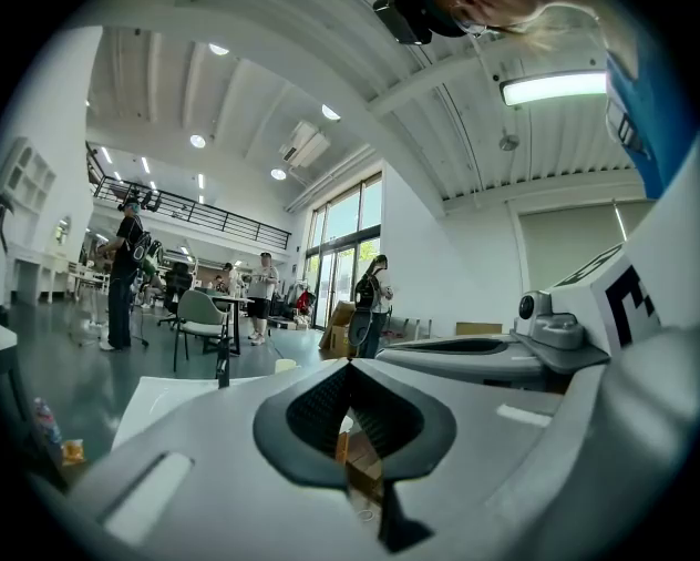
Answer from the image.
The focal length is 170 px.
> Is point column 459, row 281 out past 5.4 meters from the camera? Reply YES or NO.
NO
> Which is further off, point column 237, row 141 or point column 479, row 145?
point column 237, row 141
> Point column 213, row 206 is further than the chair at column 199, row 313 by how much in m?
3.4
